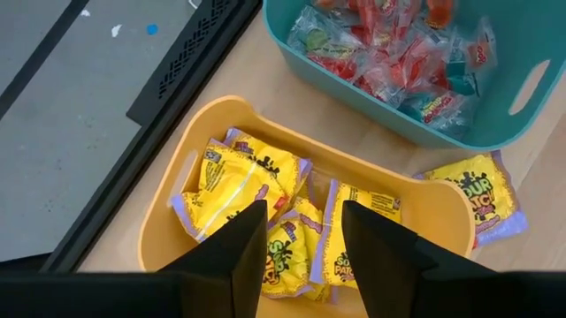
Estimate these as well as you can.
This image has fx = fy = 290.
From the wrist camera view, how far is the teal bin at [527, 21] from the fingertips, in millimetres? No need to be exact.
248 millimeters
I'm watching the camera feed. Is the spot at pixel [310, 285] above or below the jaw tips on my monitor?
below
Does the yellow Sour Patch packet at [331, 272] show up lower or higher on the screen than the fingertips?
lower
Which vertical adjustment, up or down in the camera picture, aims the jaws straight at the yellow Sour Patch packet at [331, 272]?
down
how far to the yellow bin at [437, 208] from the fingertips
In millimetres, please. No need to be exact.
144 millimeters
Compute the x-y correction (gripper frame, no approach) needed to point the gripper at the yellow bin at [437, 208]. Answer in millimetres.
101 millimeters to the right; 48 millimeters down
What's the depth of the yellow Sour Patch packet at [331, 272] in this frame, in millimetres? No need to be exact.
218 millimeters
